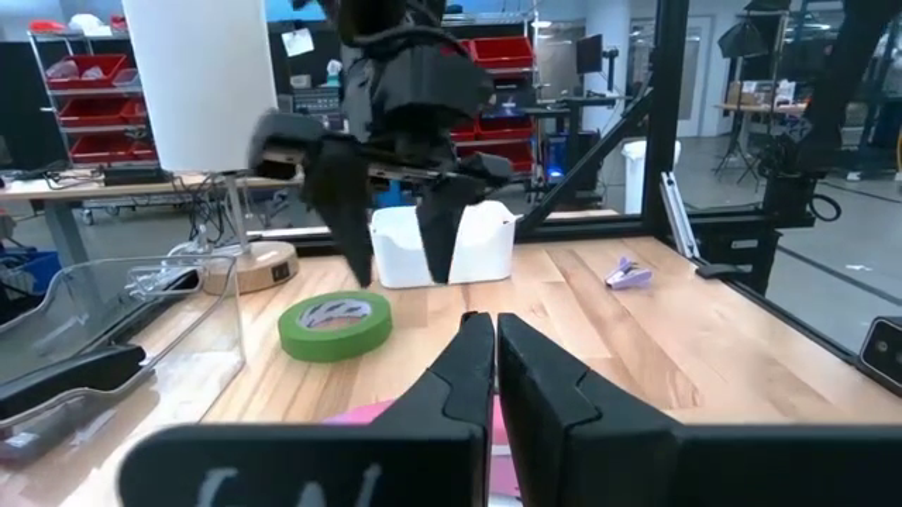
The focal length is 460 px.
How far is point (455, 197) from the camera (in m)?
0.307
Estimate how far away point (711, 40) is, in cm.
471.8
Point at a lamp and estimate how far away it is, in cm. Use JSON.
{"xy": [199, 37], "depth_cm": 52.1}
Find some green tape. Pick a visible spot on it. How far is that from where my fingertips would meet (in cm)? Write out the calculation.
Where the fingertips would meet: pixel (496, 338), depth: about 11.0 cm
Green tape: pixel (320, 345), depth: about 45.0 cm
Ahead = object depth - fingertip depth = 45.0 - 11.0 = 34.0 cm
Right of the fingertips: about -14.2 cm
Down from the fingertips: about 6.7 cm
Total distance = sqrt(ahead^2 + right^2 + down^2) = sqrt(34.0^2 + (-14.2)^2 + 6.7^2) = 37.5 cm
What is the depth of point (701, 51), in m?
4.769
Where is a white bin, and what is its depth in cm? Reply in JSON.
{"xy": [484, 247], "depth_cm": 60.3}
